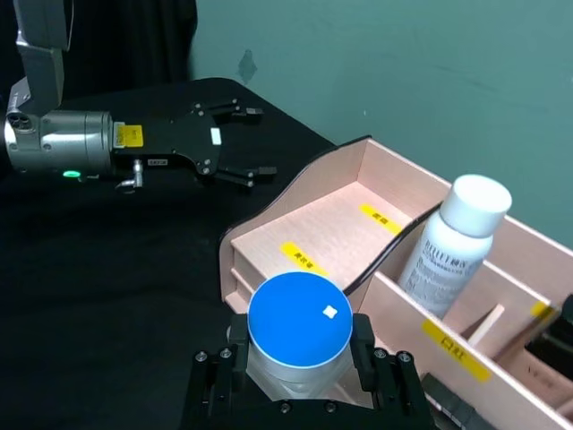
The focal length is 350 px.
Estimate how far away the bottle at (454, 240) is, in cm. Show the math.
True size ≈ 10.1 cm
Edges: (415, 300), (494, 181)
Size in pixels = √((494 - 415)² + (300 - 181)²) = 143 px
Distance = focal length · true size / size in pixels = 350 · 10.1 / 143 = 24.7 cm
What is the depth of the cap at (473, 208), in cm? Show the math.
True size ≈ 4.0 cm
Edges: (459, 232), (491, 179)
Size in pixels = √((491 - 459)² + (232 - 179)²) = 62 px
Distance = focal length · true size / size in pixels = 350 · 4.0 / 62 = 22.6 cm
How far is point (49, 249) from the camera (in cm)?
39.6
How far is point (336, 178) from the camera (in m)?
0.373
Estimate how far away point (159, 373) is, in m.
0.302
